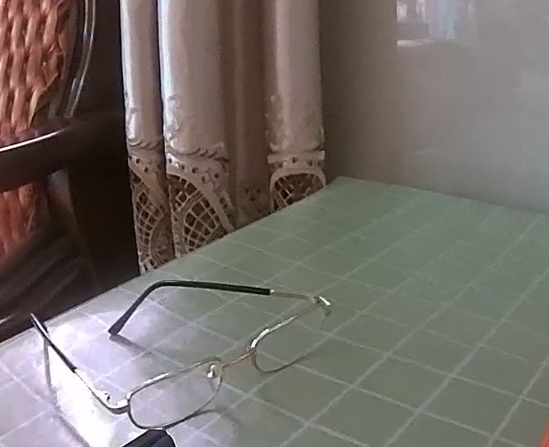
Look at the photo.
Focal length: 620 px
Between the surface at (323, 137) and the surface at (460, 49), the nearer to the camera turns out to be the surface at (460, 49).
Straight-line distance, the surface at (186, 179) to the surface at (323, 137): 17 cm.
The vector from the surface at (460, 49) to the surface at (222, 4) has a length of 25 cm.
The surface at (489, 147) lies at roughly 59 cm from the camera.
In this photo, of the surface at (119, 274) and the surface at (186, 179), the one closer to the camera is the surface at (186, 179).
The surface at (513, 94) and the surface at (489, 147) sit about 6 cm from each other.
